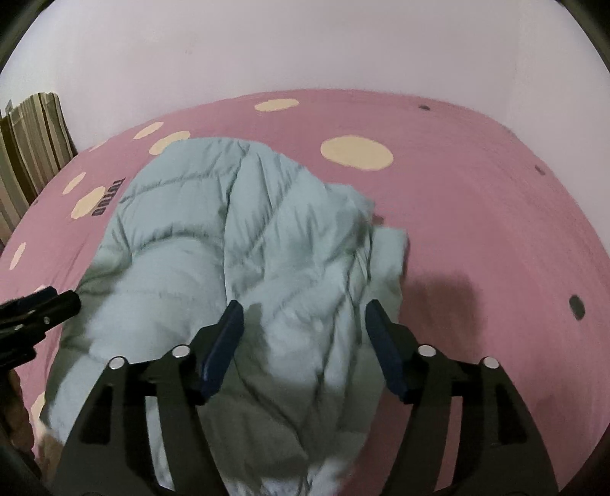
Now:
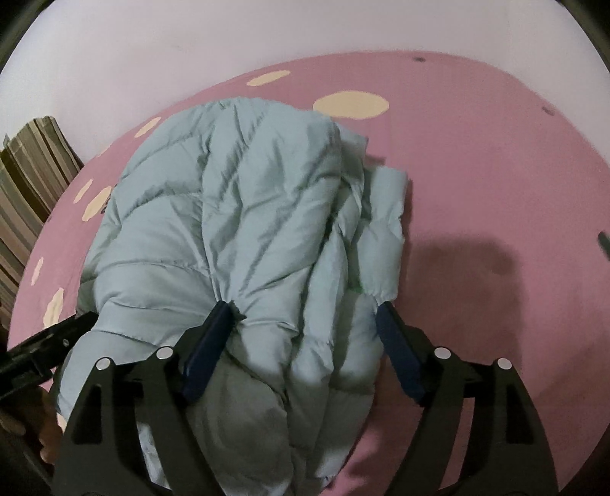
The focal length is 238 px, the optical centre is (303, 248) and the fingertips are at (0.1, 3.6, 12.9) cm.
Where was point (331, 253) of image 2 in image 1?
[345, 320]
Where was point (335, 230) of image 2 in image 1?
[347, 298]
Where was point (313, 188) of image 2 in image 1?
[335, 264]
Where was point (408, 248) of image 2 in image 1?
[403, 305]
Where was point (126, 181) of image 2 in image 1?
[133, 203]
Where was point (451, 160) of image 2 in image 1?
[446, 221]
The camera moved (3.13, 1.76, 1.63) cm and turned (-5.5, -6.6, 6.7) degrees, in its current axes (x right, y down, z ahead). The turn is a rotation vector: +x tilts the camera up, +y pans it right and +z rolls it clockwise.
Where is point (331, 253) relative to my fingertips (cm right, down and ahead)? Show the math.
Same point in image 1: (345, 320)
Lens distortion: small
With the camera's turn undone = (345, 320) rotated by (5.5, 6.6, -6.7) degrees = (380, 290)
Shift in x = 380 - 331 = 49 px
Pixels from centre = 380 - 303 = 77 px
Depth = (focal length * move right - pixels from centre * move ahead) / shift = (238 * 3.13 - 77 * 1.63) / 49 = (744.94 - 125.51) / 49 = 619.43 / 49 = 12.6 cm
Right of the camera = (x - centre x) * depth / focal length = (331 - 303) * 12.6 / 238 = 1.5 cm
Down from the camera = (y - centre y) * depth / focal length = (253 - 248) * 12.6 / 238 = 0.3 cm
Offset = (right, down, depth) - fingertips = (1.5, 0.3, 12.6) - (0.1, 3.6, 12.9) = (1.4, -3.3, -0.3) cm
Between the fingers? no
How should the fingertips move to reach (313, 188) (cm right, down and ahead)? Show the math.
Same point in image 1: (335, 264)
Lens distortion: small
With the camera's turn undone = (335, 264) rotated by (5.5, 6.6, -6.7) degrees = (364, 236)
Shift in x = 364 - 313 = 51 px
Pixels from centre = 364 - 303 = 61 px
Depth = (focal length * move right - pixels from centre * move ahead) / shift = (238 * 3.13 - 61 * 1.63) / 51 = (744.94 - 99.43) / 51 = 645.51 / 51 = 12.7 cm
Right of the camera = (x - centre x) * depth / focal length = (313 - 303) * 12.7 / 238 = 0.5 cm
Down from the camera = (y - centre y) * depth / focal length = (188 - 248) * 12.7 / 238 = -3.2 cm
Offset = (right, down, depth) - fingertips = (0.5, -3.2, 12.7) - (0.1, 3.6, 12.9) = (0.4, -6.8, -0.2) cm
Between the fingers? no
